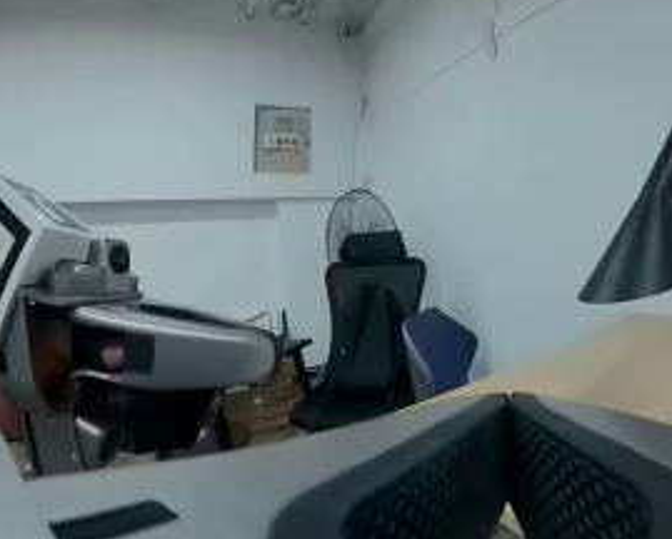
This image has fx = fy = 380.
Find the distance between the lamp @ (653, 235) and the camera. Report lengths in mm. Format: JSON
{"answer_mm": 319}
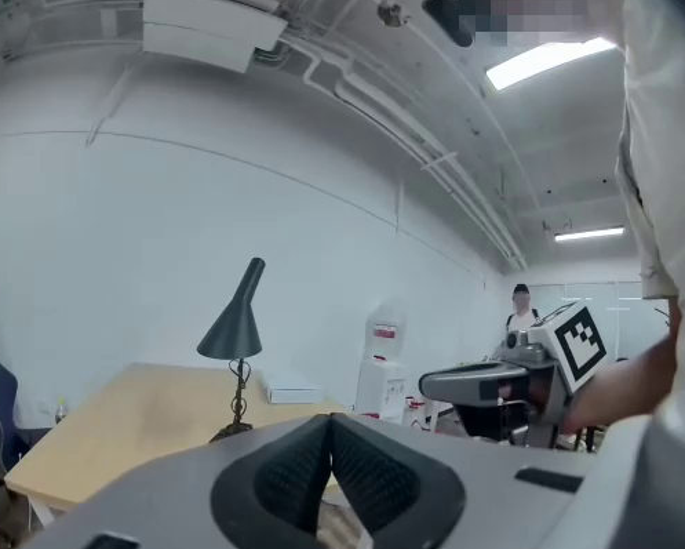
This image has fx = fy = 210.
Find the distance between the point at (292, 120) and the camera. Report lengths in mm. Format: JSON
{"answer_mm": 1572}
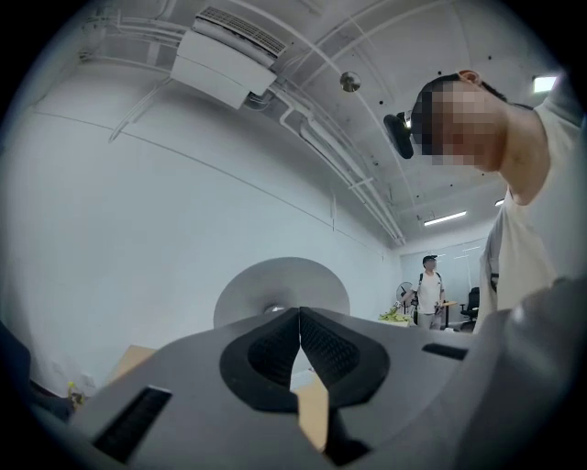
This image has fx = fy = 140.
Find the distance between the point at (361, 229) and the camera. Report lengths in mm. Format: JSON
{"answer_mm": 2712}
